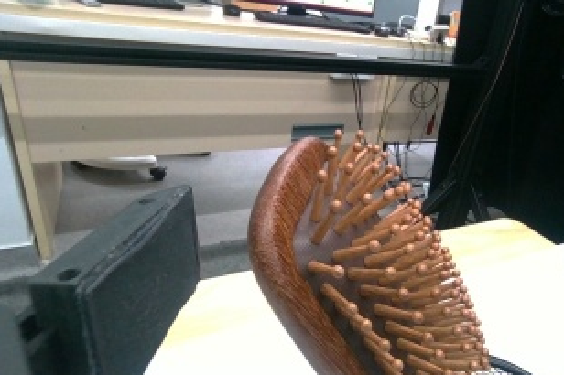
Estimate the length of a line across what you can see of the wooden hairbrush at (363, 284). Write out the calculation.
True size: about 4.5 cm
Opposite edges: (287, 330), (440, 238)
Apparent size = sqrt((440 - 287)^2 + (330 - 238)^2) = 179 px
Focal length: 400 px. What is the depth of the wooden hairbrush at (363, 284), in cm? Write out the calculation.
Distance from the camera = focal length * true size / apparent size = 400 * 4.5 / 179 = 10.1 cm
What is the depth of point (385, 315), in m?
0.105
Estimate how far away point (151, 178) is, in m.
1.766
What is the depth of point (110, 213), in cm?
148.7
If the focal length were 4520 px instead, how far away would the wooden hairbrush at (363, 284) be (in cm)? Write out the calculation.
Distance from the camera = focal length * true size / apparent size = 4520 * 4.5 / 179 = 113.6 cm
